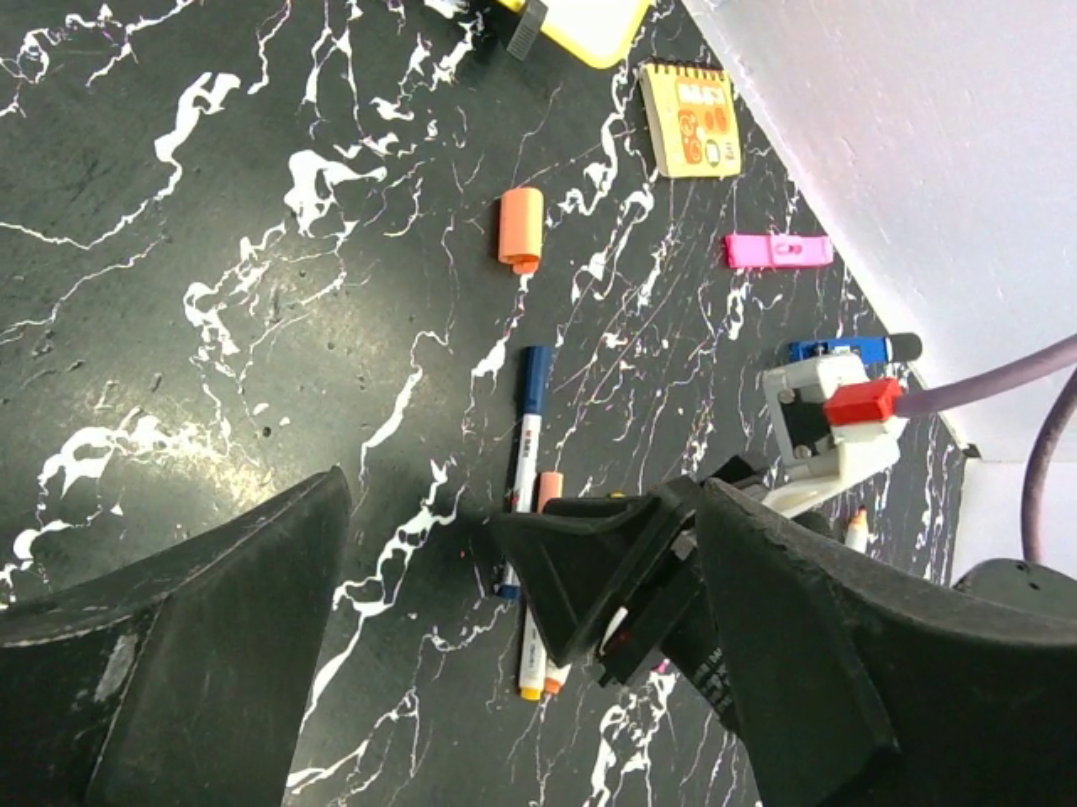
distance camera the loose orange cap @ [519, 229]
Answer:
Around 35.6 cm.
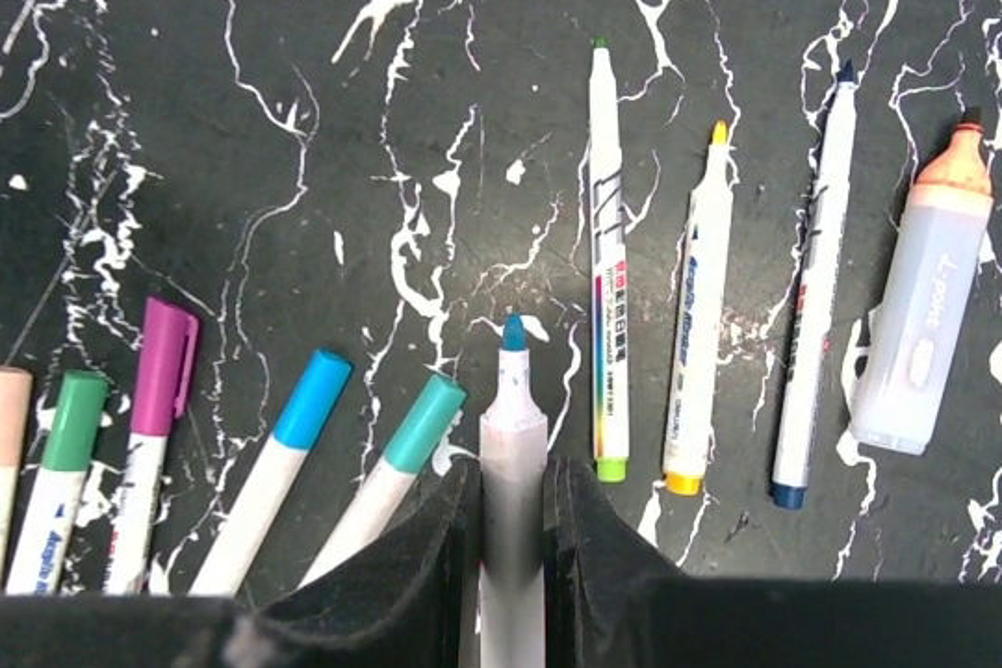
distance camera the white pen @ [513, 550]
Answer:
Around 14.2 cm.
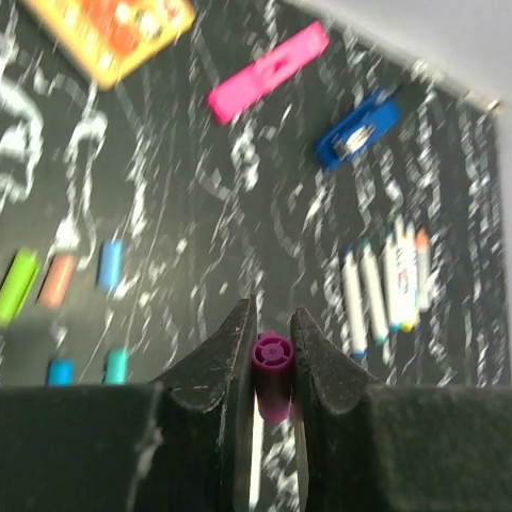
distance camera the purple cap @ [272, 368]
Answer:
Around 11.1 cm.
